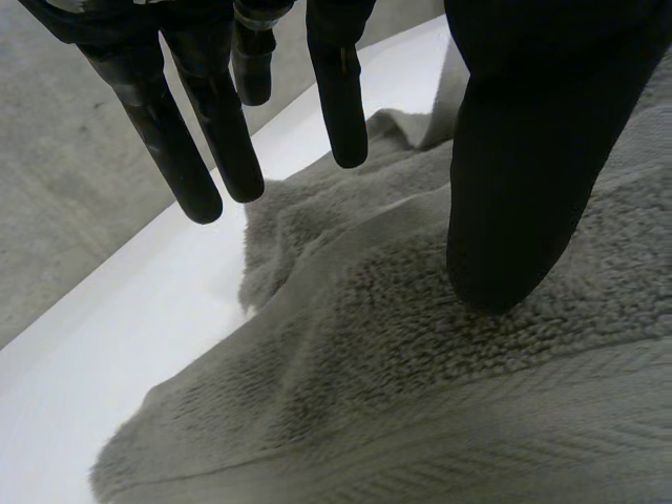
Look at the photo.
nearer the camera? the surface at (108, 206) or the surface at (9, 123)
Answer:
That's the surface at (9, 123).
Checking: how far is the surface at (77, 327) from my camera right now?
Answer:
About 43.1 cm from the camera.
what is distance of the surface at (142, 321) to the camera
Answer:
Depth: 35.4 cm.
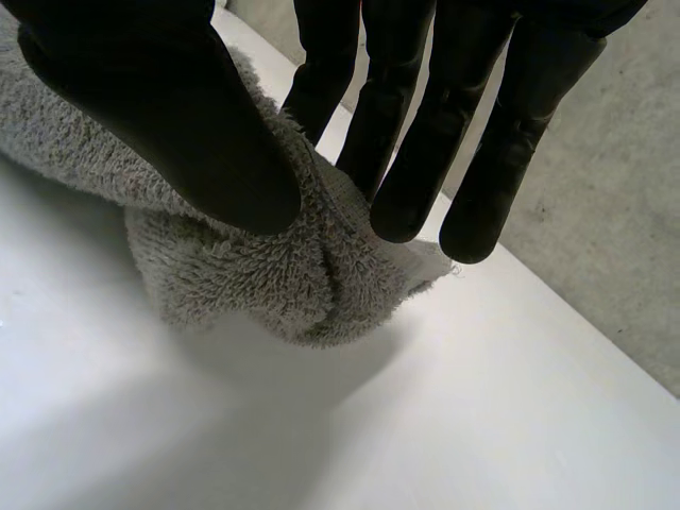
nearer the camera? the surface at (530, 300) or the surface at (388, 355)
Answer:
That's the surface at (388, 355).
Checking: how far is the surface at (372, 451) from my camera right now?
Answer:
About 21.5 cm from the camera.
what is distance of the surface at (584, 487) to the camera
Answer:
Depth: 29.0 cm.
